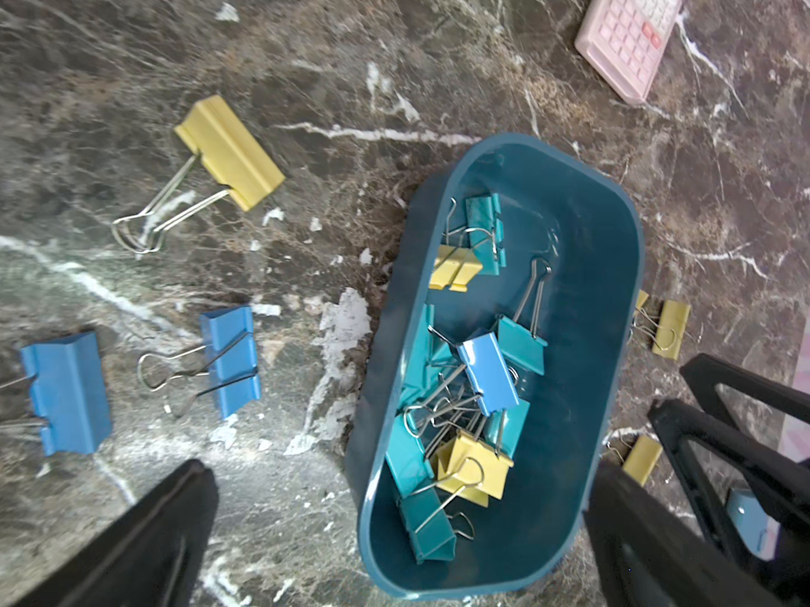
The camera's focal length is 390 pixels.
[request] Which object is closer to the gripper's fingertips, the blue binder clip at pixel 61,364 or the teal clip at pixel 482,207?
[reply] The blue binder clip
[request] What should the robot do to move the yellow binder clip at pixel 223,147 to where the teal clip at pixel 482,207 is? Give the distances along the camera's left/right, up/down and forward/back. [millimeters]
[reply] 144 mm to the right, 18 mm down, 75 mm forward
